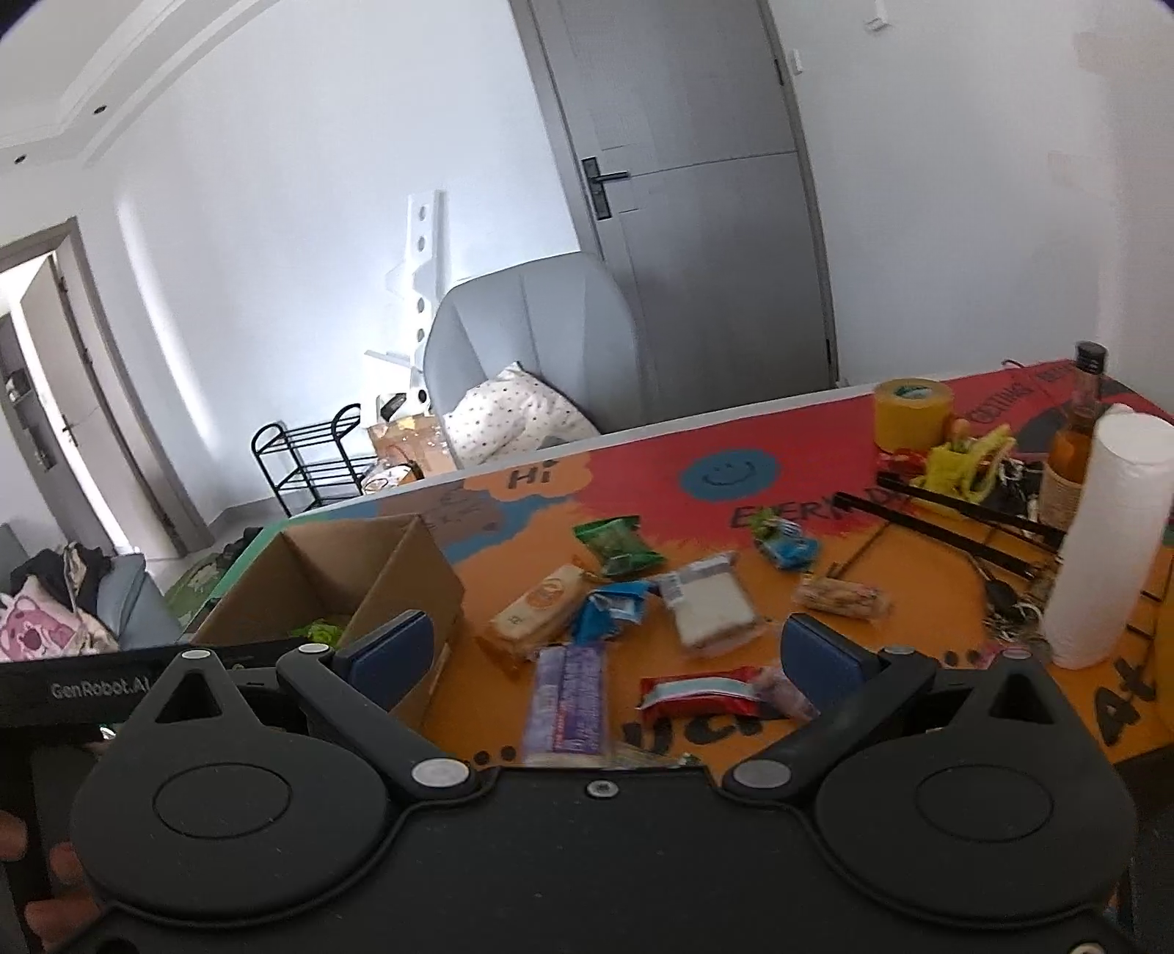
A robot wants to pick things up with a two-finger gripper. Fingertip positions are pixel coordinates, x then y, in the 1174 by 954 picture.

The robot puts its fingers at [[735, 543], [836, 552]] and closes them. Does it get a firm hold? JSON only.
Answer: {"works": true}

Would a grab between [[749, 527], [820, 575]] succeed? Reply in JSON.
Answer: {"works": true}

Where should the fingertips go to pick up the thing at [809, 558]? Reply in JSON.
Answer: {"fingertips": [[743, 549], [825, 552]]}

